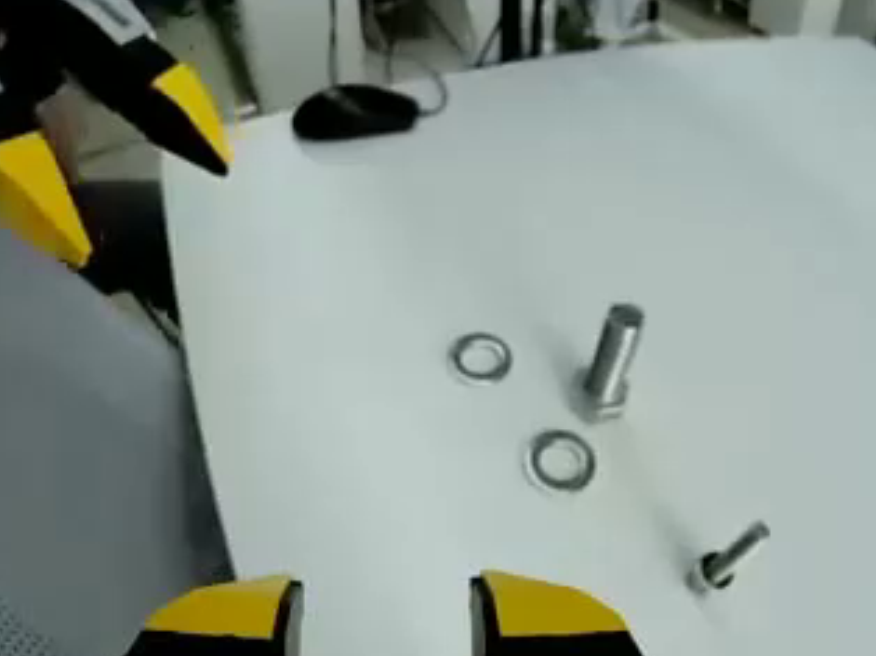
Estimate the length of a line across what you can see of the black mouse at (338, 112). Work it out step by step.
True span ≈ 10.5 cm
Opposite edges: (295, 118), (414, 103)
Span in the image = √((414 − 295)² + (118 − 103)²) = 120 px
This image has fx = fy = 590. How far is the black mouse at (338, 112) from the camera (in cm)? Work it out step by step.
Distance = focal length × true span ÷ span in the image = 590 × 10.5 ÷ 120 = 51.6 cm
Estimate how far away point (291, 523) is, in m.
0.269
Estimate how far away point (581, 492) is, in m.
0.264
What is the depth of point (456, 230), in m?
0.403
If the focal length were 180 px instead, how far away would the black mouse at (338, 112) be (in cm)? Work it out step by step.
Distance = focal length × true span ÷ span in the image = 180 × 10.5 ÷ 120 = 15.8 cm
